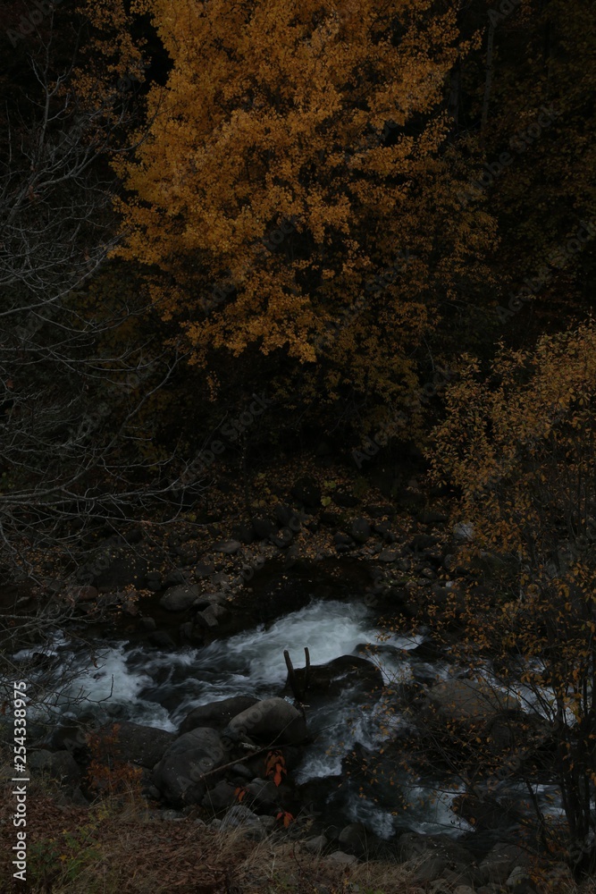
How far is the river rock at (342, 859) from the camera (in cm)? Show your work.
Endpoints: (329, 854), (357, 863)
Actual size ≈ 32.4 cm
Size in pixels = sqrt((357 - 329)^2 + (863 - 854)^2) = 29 px
Focal length ≈ 700 px
Distance from the camera = focal length * actual size / size in pixels = 700 * 32.4 / 29 = 782.1 cm
